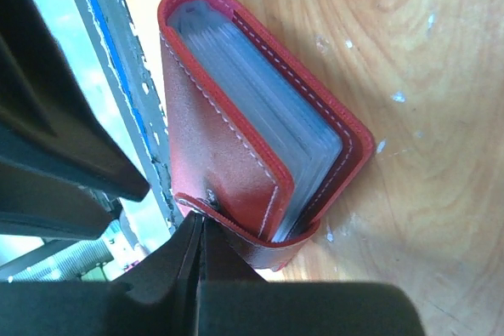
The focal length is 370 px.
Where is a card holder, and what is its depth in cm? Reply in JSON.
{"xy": [240, 180], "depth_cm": 10.2}
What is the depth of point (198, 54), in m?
0.101
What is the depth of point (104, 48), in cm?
28.1
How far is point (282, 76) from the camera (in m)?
0.100
